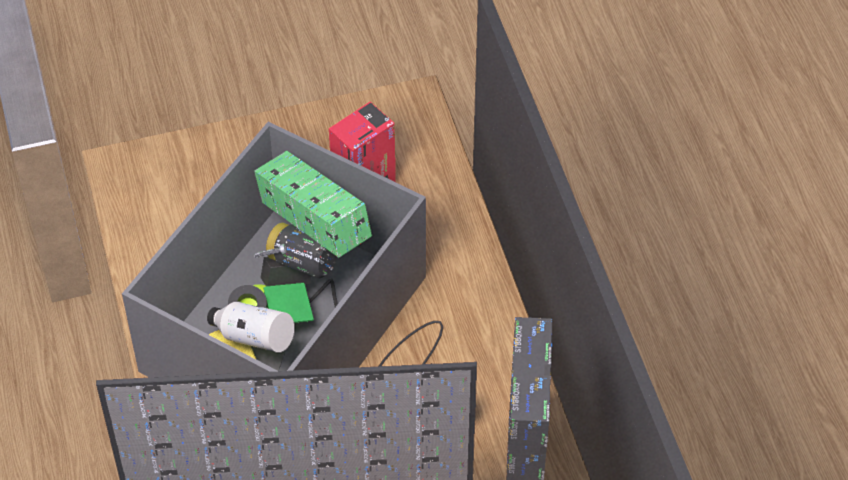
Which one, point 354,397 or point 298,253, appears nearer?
point 354,397

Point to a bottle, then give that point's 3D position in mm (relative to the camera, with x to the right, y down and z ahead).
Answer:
(253, 325), at (-263, 132, 3073)

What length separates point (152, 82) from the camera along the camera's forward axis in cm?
479.0

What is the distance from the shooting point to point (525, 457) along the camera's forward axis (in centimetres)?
292.2

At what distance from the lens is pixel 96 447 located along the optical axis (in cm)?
418.6

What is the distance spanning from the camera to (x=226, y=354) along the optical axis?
2.99m

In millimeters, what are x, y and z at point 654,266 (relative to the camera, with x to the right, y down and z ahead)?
(516, 59, 4464)

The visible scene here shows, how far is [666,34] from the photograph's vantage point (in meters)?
4.88

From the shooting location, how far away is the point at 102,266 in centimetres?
446.5

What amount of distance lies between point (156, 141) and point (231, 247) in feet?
1.00

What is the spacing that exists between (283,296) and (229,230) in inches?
6.18

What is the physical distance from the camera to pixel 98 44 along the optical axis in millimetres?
4863

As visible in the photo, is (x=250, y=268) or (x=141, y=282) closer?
(x=141, y=282)

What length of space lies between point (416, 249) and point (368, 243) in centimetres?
13.9

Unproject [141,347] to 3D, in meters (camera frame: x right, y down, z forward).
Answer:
(-0.445, 0.169, 3.142)

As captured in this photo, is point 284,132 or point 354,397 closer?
point 354,397

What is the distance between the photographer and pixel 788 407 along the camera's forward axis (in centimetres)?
424.3

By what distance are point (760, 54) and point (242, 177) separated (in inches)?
78.22
